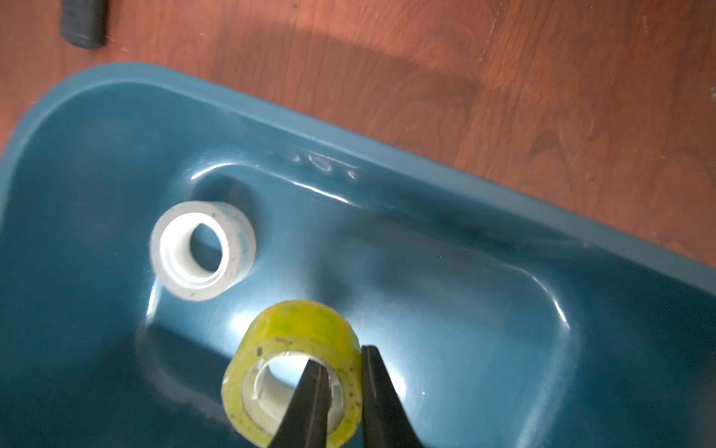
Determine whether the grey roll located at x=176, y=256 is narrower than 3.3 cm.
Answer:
No.
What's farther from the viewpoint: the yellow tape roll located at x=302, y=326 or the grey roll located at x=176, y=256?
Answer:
grey roll
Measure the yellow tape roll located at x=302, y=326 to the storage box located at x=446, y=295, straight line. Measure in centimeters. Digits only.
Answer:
8.1
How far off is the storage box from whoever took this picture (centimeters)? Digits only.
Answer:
13.0
